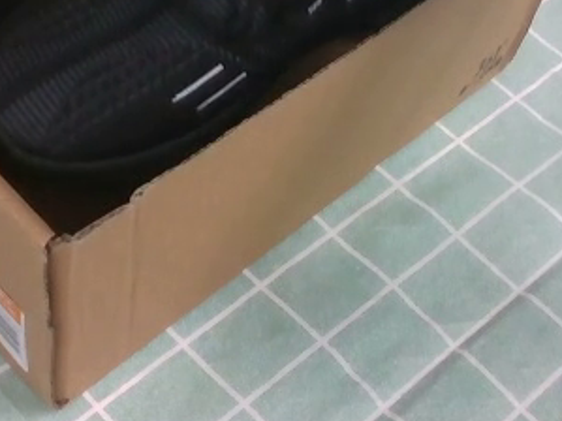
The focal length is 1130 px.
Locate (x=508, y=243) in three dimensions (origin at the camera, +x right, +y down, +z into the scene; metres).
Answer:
(0.105, 0.015, 0.534)

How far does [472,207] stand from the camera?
0.543 meters

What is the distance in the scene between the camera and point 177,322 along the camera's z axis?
1.601 feet

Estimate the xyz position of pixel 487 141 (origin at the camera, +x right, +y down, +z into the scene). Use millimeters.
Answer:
(102, -34, 567)

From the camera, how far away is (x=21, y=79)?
45.3 cm

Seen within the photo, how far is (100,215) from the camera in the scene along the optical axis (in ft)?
1.567

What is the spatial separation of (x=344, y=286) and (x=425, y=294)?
3.6 centimetres

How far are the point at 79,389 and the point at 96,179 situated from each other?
0.281ft

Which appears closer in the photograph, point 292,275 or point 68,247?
point 68,247

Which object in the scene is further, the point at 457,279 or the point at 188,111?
the point at 457,279

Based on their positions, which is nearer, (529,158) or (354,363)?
(354,363)

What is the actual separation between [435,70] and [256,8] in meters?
0.092

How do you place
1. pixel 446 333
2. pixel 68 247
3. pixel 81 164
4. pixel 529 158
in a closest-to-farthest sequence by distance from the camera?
pixel 68 247 < pixel 81 164 < pixel 446 333 < pixel 529 158

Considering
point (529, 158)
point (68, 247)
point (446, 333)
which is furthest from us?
point (529, 158)

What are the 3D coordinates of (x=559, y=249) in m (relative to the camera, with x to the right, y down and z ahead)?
(0.129, 0.018, 0.536)

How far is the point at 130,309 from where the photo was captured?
17.16 inches

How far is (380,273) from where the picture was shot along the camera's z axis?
20.28 inches

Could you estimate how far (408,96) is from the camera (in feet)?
1.662

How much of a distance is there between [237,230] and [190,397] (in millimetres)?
72

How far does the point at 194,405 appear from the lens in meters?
0.468

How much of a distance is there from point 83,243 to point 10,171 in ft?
0.332

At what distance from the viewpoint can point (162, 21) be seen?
466 millimetres

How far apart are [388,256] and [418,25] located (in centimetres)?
11.8
